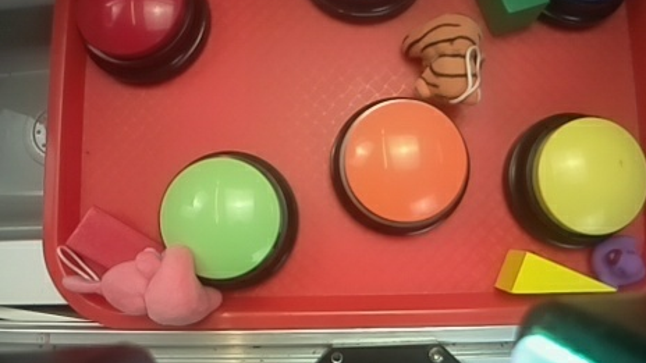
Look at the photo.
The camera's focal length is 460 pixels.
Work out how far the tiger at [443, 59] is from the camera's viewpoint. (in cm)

27.0 cm

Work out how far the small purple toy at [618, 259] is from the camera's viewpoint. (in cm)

28.7 cm

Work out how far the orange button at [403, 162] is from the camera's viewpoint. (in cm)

26.4 cm

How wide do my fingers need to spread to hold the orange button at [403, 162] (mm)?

79 mm

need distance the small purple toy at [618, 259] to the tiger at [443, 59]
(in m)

0.169 m

